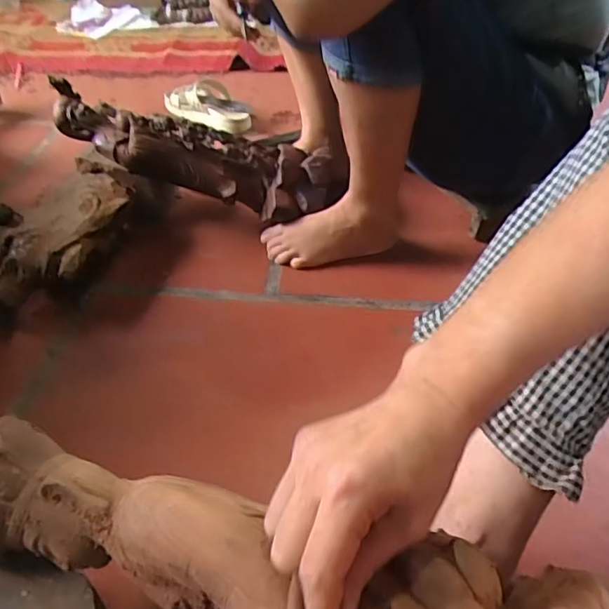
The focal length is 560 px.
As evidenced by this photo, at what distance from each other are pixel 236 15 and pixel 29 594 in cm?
64.6

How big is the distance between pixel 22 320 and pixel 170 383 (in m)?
0.222

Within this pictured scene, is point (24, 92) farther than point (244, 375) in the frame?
Yes

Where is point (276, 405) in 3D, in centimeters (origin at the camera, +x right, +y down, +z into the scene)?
(-3.3, 11.6, 63.9)

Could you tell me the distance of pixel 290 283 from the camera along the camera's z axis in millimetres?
781

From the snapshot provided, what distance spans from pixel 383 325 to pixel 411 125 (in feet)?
0.814

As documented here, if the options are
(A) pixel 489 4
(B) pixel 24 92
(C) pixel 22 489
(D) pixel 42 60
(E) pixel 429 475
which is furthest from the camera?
(D) pixel 42 60

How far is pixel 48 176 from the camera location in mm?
955

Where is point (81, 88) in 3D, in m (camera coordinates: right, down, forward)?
(-0.549, -0.530, 1.365)

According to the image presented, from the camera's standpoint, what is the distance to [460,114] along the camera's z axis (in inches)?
25.70

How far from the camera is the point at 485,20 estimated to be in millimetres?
602

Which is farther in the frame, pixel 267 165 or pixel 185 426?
pixel 267 165

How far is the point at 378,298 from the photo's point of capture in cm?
76.2

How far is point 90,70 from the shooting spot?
4.461 feet

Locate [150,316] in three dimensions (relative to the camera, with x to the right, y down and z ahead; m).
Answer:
(-0.204, 0.015, 0.735)

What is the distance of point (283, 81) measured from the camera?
4.124 feet

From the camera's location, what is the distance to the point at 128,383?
66.2 cm

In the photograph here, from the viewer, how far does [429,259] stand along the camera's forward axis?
2.684ft

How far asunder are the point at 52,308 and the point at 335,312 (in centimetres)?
37.4

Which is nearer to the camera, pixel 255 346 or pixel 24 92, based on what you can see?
pixel 255 346

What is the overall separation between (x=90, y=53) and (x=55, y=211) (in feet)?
2.847

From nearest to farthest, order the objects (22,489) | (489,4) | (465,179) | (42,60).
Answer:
1. (22,489)
2. (489,4)
3. (465,179)
4. (42,60)

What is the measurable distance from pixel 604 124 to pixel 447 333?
22.2cm
